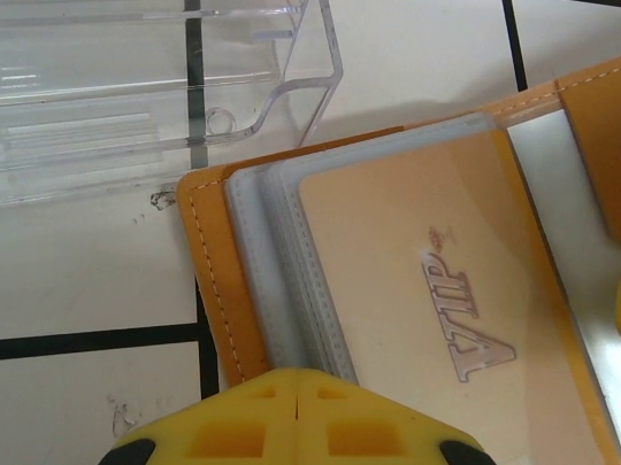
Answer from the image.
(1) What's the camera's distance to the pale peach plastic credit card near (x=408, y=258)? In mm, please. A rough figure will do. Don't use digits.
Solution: Ninety-seven millimetres
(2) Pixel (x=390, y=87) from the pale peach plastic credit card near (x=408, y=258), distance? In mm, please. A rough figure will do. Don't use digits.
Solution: Fifty-seven millimetres
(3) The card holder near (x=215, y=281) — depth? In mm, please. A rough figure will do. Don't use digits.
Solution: Ninety-eight millimetres
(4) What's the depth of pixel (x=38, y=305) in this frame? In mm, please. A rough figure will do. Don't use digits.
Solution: Ninety-two millimetres
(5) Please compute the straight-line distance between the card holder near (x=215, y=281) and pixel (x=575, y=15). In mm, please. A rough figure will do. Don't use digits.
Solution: One hundred fifty-four millimetres
